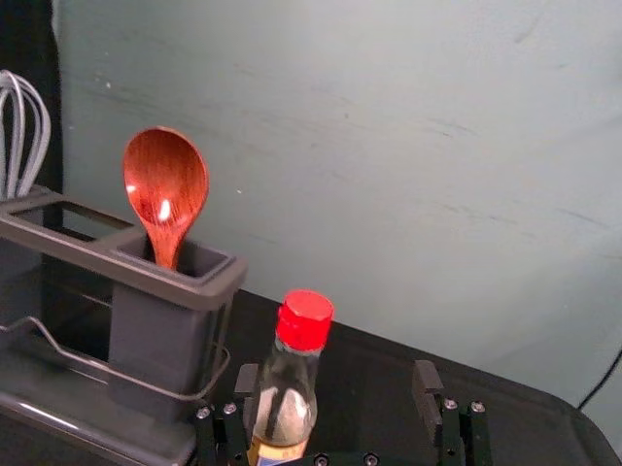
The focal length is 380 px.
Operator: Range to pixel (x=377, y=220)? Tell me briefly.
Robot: Pixel (x=377, y=220) lies at roughly 76.7 cm from the camera.
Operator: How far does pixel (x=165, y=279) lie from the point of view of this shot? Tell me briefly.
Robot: Seen from the camera, pixel (x=165, y=279) lies at a depth of 21.5 cm.
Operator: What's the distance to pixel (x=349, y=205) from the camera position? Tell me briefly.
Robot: In camera coordinates, pixel (x=349, y=205) has a depth of 76.9 cm.
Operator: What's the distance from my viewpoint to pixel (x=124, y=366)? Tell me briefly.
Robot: Pixel (x=124, y=366) appears at a camera distance of 25.4 cm.
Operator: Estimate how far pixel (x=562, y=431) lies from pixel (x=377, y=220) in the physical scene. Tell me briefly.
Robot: The distance of pixel (x=377, y=220) from pixel (x=562, y=431) is about 44.6 cm.
